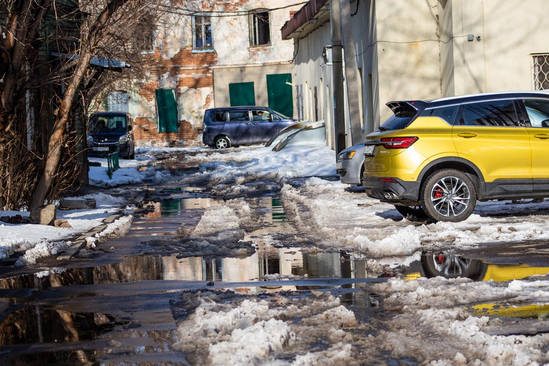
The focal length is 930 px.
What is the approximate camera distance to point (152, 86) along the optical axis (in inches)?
2024

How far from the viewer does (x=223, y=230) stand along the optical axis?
47.9ft

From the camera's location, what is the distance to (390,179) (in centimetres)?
1357

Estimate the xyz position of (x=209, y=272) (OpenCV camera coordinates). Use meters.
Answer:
(-0.74, 1.02, 10.56)

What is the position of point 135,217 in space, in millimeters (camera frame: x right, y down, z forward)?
(-2682, 669, 18031)

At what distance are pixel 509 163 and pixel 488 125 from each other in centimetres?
66

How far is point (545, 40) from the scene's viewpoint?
21.0 m

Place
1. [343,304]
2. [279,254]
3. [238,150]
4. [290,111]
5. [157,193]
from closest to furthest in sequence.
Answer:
1. [343,304]
2. [279,254]
3. [157,193]
4. [238,150]
5. [290,111]

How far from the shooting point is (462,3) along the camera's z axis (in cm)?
2109

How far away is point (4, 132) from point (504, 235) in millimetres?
8275

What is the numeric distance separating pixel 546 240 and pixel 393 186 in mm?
2623

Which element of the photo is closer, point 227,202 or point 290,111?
point 227,202

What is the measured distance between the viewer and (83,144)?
2383 cm

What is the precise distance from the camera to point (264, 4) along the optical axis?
50.5 meters

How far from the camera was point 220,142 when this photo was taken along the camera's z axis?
45.3m

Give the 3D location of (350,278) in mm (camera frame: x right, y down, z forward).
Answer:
(793, 989, 9634)

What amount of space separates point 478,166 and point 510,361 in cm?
807

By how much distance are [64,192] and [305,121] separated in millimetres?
17501

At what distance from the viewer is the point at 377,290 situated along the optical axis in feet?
28.8

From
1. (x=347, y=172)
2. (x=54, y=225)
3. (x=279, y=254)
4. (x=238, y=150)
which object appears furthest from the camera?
(x=238, y=150)

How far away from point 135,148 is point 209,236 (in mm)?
35501

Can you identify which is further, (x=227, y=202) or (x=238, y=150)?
(x=238, y=150)
